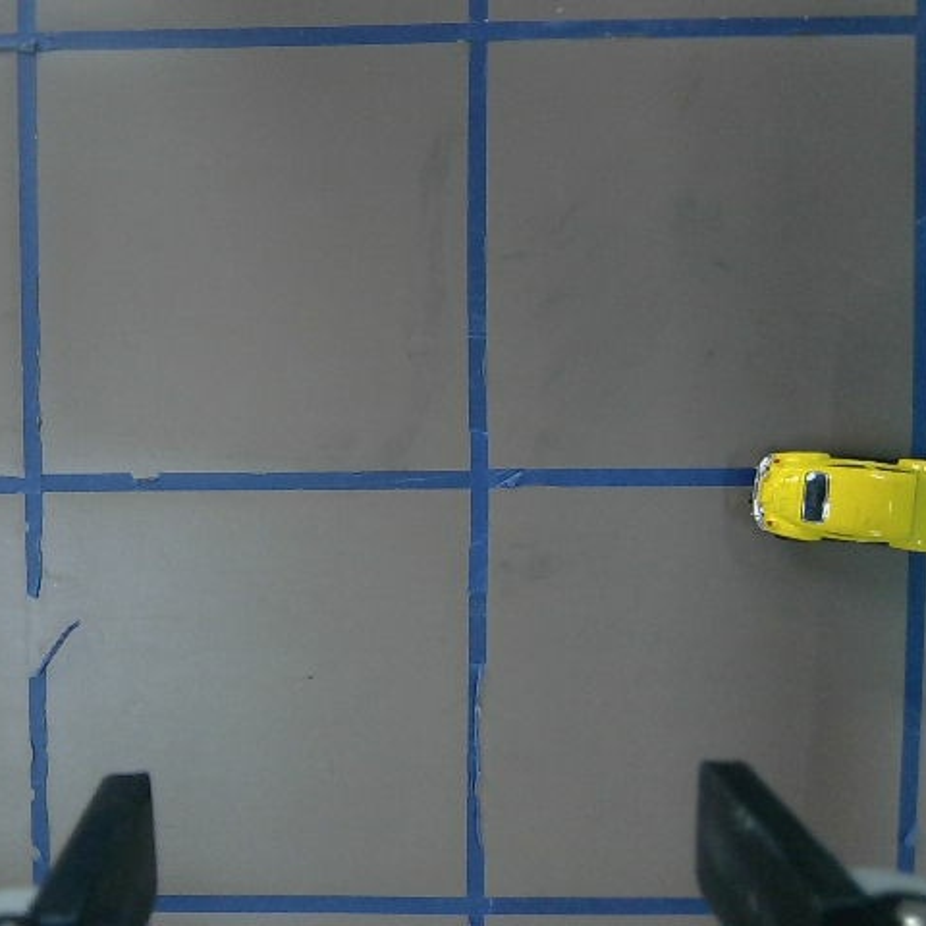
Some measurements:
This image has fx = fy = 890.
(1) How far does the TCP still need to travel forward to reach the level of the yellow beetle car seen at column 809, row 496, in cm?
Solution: Roughly 29.4 cm.
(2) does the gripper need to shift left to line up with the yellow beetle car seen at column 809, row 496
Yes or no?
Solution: No
